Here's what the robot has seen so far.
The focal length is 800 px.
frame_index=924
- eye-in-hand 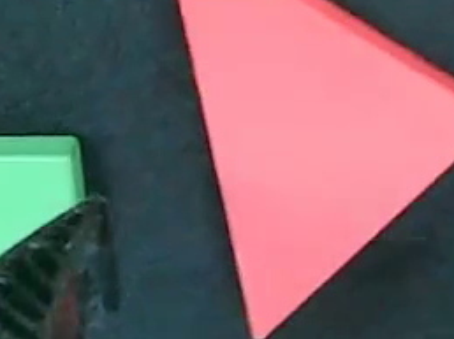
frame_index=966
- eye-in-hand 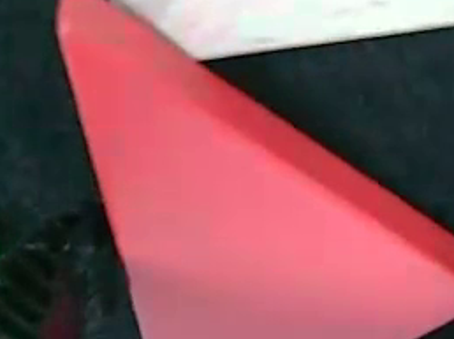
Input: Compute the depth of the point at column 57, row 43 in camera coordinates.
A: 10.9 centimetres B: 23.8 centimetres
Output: A
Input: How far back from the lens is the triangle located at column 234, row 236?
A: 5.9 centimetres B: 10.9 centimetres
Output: B
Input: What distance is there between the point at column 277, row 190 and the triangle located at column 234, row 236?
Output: 1.0 centimetres.
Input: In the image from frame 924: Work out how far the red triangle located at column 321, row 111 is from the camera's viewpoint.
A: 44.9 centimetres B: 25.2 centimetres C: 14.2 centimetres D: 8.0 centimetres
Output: C
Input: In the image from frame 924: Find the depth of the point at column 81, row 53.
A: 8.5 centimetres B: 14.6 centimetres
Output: B
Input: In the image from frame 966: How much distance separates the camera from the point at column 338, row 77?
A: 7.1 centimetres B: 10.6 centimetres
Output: B
